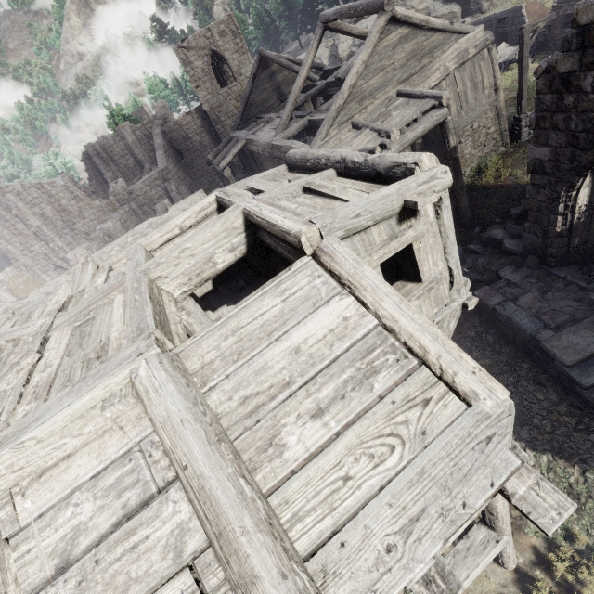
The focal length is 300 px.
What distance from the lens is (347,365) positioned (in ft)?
10.2

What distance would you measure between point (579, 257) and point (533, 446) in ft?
19.6

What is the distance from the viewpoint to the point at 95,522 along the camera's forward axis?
9.16 ft

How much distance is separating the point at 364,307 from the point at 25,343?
542 centimetres

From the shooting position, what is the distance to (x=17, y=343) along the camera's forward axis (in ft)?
17.1

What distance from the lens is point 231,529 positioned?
235 cm

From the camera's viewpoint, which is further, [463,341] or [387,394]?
[463,341]

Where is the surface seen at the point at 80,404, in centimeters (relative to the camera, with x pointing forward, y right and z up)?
(311, -227, -112)

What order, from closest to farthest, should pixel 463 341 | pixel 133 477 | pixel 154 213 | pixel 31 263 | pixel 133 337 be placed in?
pixel 133 477 < pixel 133 337 < pixel 463 341 < pixel 154 213 < pixel 31 263

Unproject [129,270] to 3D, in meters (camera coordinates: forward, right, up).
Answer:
(5.70, -3.22, 0.51)

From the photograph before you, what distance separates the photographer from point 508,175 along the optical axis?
1413 centimetres

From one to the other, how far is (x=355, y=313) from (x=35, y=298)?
9.26 m

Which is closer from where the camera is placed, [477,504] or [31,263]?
[477,504]

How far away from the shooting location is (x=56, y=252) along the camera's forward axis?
31.7 meters

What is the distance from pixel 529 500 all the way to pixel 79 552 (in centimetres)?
475

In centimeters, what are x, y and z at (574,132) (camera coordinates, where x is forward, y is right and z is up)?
(712, 666, 395)

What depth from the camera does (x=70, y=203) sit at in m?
28.8

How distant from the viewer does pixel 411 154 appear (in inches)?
178

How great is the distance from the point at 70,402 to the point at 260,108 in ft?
81.8

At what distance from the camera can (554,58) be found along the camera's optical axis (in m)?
6.71

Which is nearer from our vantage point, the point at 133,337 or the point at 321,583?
the point at 321,583

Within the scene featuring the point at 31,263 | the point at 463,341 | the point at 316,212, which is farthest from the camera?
the point at 31,263

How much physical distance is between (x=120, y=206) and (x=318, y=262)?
3204 centimetres
